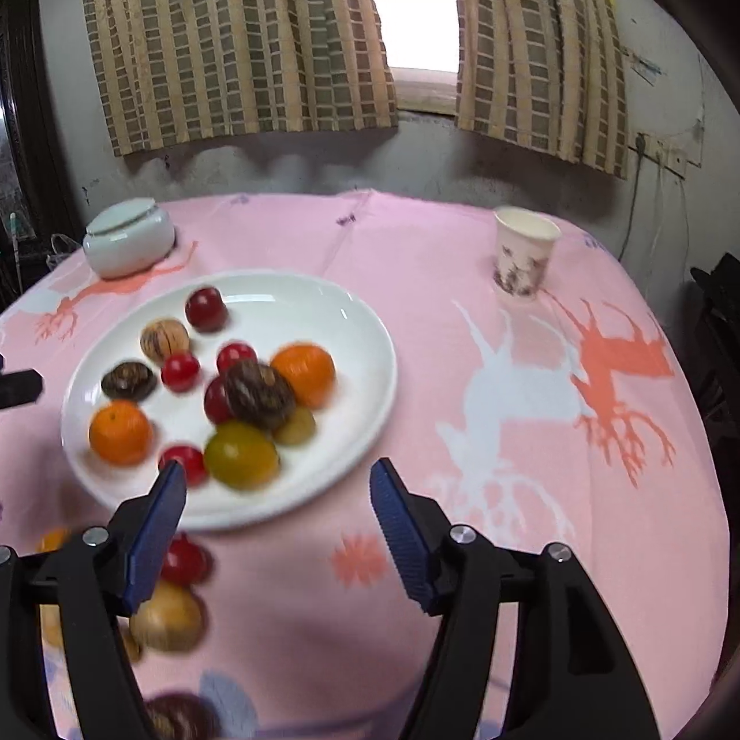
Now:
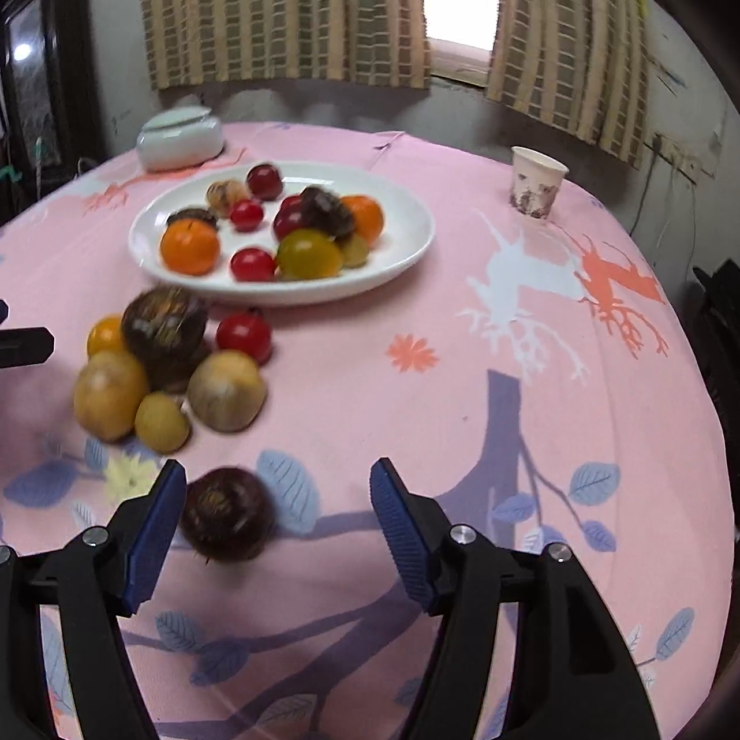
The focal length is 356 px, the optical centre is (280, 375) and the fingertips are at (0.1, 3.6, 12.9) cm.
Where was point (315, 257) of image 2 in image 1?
[243, 465]
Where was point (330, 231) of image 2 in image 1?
[259, 426]
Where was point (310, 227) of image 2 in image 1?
[238, 419]
